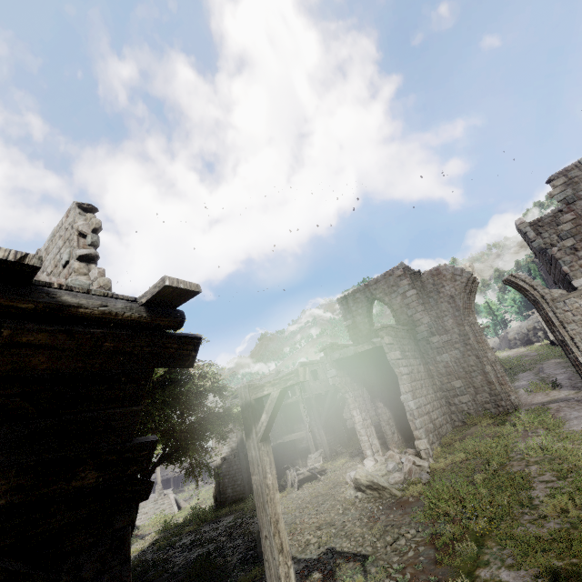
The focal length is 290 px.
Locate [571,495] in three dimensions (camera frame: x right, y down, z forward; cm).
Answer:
(694, 505, 720)

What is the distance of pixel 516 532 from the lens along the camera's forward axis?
21.1 ft

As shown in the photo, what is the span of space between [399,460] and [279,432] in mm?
13288

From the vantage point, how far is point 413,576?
6547 millimetres

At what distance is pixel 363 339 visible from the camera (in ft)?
71.8

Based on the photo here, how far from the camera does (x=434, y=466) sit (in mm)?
11906

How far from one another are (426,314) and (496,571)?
14828 millimetres

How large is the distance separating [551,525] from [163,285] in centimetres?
951

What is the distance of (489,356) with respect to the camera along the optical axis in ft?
55.4

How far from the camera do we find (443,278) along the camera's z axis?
19.2m

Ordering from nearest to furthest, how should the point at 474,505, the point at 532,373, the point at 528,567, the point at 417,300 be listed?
the point at 528,567 < the point at 474,505 < the point at 417,300 < the point at 532,373

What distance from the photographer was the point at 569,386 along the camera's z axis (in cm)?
1605

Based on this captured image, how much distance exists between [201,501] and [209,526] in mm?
16410

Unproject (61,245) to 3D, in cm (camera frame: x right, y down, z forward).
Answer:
(-606, -121, 768)

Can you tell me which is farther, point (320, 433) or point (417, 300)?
point (320, 433)

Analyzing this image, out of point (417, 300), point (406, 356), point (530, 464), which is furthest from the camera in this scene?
point (417, 300)

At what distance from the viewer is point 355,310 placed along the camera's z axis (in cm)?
2272

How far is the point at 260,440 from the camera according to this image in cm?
457

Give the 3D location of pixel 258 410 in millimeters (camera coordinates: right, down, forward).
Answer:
(-536, 1984, 4828)

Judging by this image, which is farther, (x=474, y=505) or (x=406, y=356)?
(x=406, y=356)

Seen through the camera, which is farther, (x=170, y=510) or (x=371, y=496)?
(x=170, y=510)

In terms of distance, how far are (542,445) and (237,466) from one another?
64.9ft

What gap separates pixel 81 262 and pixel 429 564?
10742 mm
